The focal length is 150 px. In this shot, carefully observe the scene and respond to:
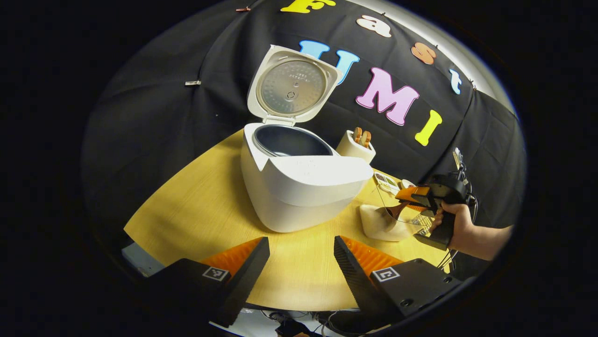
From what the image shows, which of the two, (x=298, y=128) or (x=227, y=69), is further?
(x=227, y=69)

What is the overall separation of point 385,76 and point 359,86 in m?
0.194

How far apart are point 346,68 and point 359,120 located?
0.347m

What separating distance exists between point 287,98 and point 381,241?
0.559 metres

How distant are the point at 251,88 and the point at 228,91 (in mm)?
512

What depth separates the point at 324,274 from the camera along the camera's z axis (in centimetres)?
23.9

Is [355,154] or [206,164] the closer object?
[206,164]

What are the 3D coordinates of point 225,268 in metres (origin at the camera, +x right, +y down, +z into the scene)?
(-0.055, 0.083, 0.078)

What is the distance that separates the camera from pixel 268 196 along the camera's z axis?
0.225m

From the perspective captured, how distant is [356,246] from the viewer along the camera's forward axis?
4.49 inches

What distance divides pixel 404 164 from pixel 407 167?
49 mm

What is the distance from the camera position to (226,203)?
1.027 feet

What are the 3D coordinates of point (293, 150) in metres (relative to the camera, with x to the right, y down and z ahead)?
(-0.021, -0.073, 0.461)

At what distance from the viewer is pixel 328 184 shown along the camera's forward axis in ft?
0.659

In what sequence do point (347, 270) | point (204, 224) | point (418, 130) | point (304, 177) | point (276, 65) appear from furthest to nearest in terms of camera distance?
point (418, 130)
point (276, 65)
point (204, 224)
point (304, 177)
point (347, 270)

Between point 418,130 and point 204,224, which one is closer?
point 204,224

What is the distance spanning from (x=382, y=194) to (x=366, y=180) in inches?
17.32

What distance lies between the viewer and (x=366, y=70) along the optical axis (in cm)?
57.0

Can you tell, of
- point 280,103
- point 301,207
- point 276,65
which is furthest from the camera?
point 280,103

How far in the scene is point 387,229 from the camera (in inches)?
13.17

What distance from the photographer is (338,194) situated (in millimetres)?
229

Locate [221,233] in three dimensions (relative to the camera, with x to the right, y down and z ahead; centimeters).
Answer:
(-15.8, 14.3, 24.6)

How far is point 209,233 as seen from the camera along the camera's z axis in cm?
23.3
